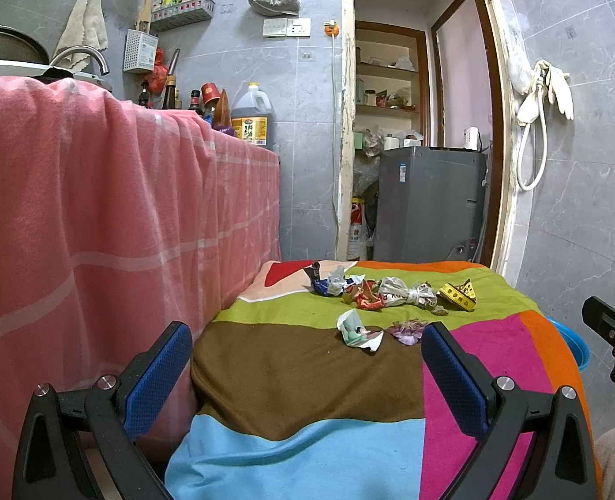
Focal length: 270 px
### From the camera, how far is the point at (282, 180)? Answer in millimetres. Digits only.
885

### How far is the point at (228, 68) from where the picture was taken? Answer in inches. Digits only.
30

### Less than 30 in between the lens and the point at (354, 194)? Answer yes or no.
No.

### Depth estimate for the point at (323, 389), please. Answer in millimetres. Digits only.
224

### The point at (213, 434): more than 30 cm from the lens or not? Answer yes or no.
No.

